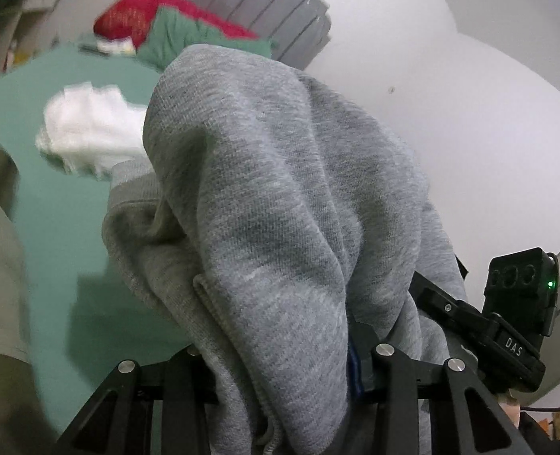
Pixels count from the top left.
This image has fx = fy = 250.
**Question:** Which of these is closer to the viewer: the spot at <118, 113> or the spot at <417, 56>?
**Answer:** the spot at <118, 113>

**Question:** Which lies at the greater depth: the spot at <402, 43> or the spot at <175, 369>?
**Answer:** the spot at <402, 43>

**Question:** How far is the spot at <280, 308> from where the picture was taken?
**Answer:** roughly 2.5in

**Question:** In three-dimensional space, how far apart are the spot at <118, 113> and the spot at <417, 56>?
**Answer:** roughly 104.3in

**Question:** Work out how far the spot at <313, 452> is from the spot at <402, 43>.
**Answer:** roughly 102.9in

